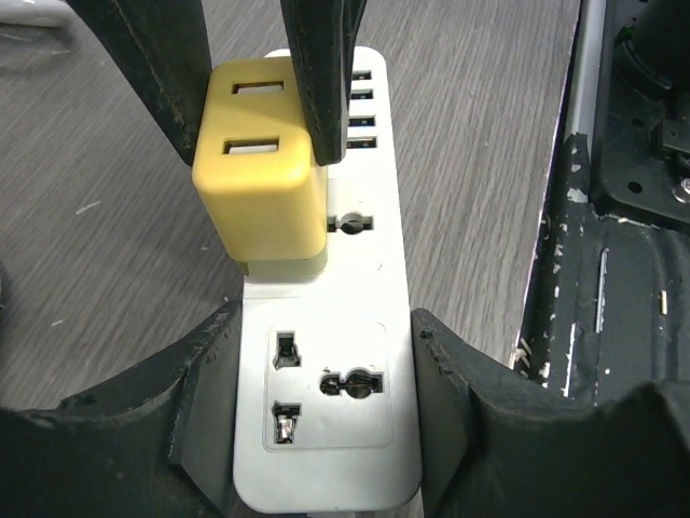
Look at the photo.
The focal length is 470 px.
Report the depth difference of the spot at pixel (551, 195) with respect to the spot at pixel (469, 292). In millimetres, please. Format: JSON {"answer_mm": 31}
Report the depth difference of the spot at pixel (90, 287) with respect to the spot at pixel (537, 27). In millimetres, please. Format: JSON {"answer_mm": -97}
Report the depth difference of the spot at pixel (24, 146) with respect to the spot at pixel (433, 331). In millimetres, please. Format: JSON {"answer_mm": 75}
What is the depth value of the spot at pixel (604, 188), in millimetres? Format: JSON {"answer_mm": 202}
